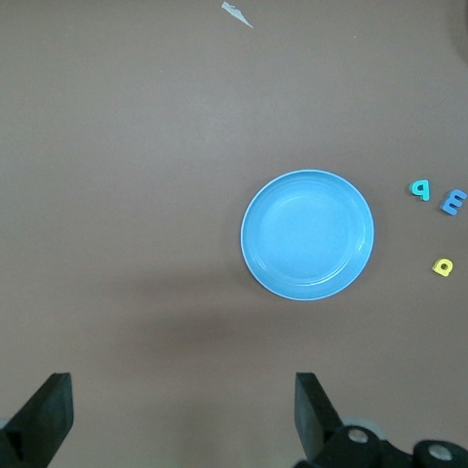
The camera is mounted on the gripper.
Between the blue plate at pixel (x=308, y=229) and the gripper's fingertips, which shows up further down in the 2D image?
The gripper's fingertips are further down in the 2D image.
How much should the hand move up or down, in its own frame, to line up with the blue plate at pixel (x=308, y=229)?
Around 39mm up, I think.
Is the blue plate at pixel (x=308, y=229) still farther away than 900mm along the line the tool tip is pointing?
no
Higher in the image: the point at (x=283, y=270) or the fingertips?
In the image, the point at (x=283, y=270) appears higher than the fingertips.
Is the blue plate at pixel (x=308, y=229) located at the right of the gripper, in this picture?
yes
